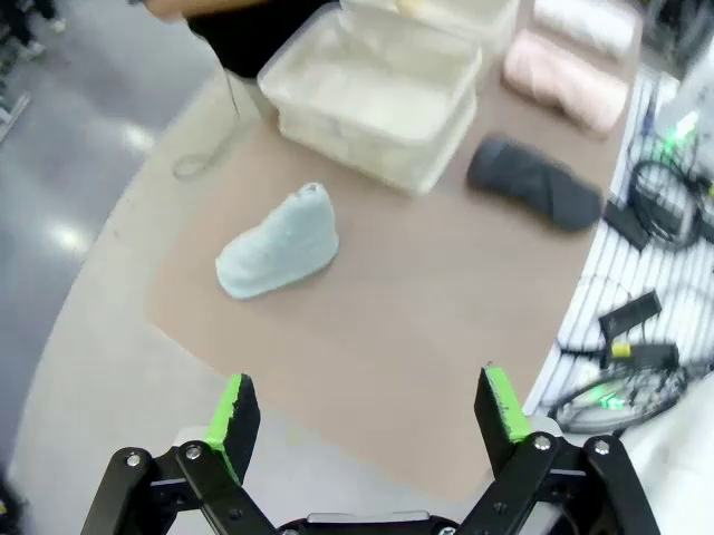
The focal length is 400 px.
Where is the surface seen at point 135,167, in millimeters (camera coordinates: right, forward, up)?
(-1089, 1755, 516)

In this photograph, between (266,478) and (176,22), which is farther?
(176,22)

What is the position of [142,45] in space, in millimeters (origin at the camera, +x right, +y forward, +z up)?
(-1354, 2030, 1441)

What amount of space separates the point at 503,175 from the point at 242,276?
39.5 cm

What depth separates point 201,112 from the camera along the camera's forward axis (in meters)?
1.76

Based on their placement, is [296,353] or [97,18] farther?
[97,18]

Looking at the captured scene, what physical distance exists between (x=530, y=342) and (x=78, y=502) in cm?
202.1

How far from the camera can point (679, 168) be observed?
2.293 ft

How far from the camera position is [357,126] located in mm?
497

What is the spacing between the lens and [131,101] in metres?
1.89

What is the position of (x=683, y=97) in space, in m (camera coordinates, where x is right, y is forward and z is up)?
(0.756, 0.645, 0.403)

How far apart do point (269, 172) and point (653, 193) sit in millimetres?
784

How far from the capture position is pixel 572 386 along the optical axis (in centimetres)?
63.9

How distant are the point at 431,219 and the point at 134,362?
143.6cm

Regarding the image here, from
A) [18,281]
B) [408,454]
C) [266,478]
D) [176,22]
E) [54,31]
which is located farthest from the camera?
[54,31]

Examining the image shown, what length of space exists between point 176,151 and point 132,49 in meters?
1.08

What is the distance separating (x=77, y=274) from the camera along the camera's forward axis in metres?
1.64

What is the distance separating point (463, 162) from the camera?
23.96 inches

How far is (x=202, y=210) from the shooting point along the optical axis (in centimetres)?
63.8

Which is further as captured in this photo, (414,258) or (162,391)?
(162,391)

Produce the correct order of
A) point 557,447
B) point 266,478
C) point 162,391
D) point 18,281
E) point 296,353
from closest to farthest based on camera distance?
point 557,447
point 296,353
point 266,478
point 162,391
point 18,281

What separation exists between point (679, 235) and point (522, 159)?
488mm

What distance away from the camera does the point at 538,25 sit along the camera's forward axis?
0.68 meters
